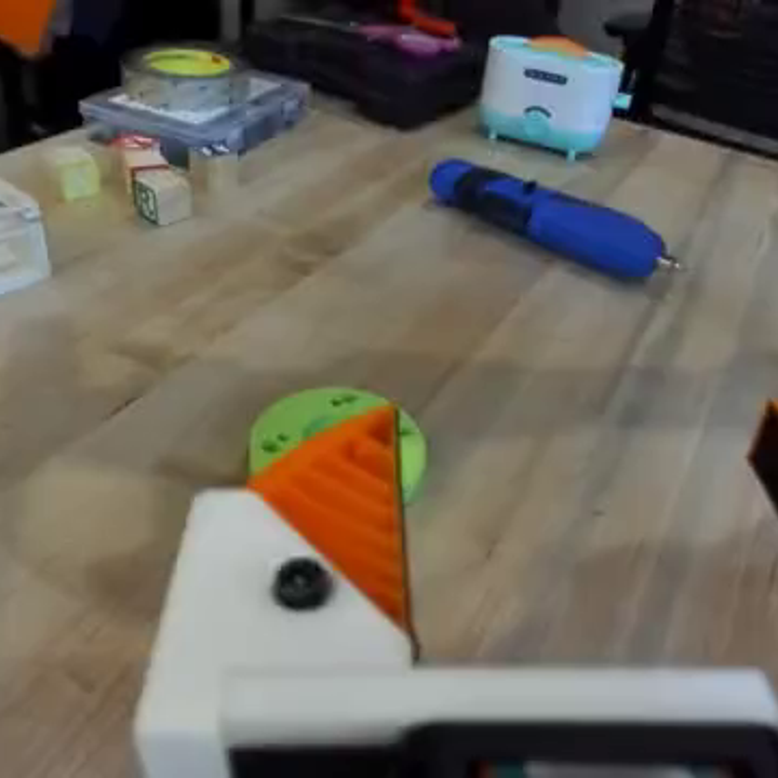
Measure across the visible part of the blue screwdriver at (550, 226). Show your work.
Physical size: about 4.6 cm
Endpoints: (541, 250), (564, 194)
Size in the image = sqrt((564 - 541)^2 + (250 - 194)^2) = 61 px
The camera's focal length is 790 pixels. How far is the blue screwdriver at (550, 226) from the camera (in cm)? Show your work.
Distance = focal length * physical size / size in the image = 790 * 4.6 / 61 = 59.6 cm
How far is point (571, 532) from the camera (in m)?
0.391
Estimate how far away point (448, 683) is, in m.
0.127
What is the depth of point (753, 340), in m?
0.560
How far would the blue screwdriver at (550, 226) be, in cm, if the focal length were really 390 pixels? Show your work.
Distance = focal length * physical size / size in the image = 390 * 4.6 / 61 = 29.4 cm
